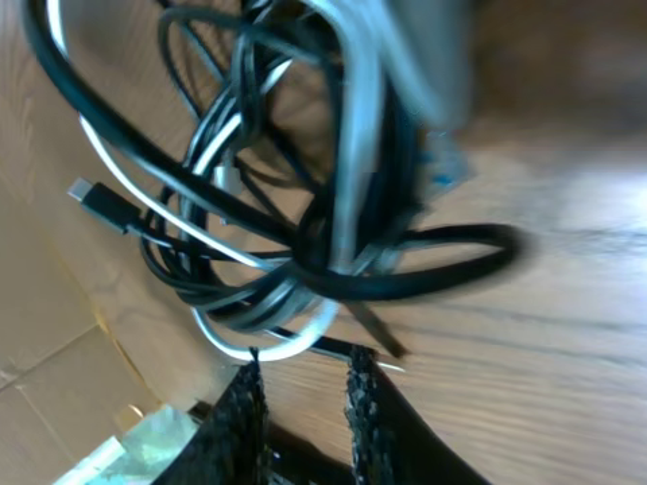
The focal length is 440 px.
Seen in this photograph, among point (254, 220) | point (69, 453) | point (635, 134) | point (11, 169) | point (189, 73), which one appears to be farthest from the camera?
point (69, 453)

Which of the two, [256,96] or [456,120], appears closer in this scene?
[456,120]

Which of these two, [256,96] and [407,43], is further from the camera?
[256,96]

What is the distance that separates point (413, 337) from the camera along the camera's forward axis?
17.9 cm

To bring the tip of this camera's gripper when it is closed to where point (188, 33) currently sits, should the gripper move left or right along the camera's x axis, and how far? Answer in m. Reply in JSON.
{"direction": "left", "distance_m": 0.047}

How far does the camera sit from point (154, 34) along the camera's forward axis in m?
0.192

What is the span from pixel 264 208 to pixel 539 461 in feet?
0.476

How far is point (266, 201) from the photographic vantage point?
0.194 meters

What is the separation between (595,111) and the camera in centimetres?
9.5

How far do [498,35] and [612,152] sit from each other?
0.035 m

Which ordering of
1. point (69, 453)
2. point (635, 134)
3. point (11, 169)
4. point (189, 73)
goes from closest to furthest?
point (635, 134)
point (189, 73)
point (11, 169)
point (69, 453)

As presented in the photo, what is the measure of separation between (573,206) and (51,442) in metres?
0.956

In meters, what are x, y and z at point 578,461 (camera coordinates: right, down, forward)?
(0.085, 0.073, 0.152)

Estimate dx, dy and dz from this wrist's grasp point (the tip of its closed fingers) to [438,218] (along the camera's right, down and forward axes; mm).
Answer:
(42, -42, 42)

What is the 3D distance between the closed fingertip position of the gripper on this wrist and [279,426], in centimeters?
30.8

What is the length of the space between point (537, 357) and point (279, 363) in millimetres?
188

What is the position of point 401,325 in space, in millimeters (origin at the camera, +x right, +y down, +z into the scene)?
(31, 33, 179)

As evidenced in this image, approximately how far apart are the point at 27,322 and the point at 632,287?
36.77 inches

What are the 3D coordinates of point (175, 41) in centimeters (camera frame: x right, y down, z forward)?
(-6.4, -8.7, 18.3)

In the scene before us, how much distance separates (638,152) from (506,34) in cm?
3.7

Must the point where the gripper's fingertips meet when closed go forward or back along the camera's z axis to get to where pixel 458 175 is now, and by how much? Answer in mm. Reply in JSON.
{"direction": "forward", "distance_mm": 30}

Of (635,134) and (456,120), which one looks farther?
(456,120)

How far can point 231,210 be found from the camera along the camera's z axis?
112mm

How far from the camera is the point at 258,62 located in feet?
0.473

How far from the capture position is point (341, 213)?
0.111 metres

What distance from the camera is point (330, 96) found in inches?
5.27

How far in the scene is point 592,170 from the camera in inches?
3.98
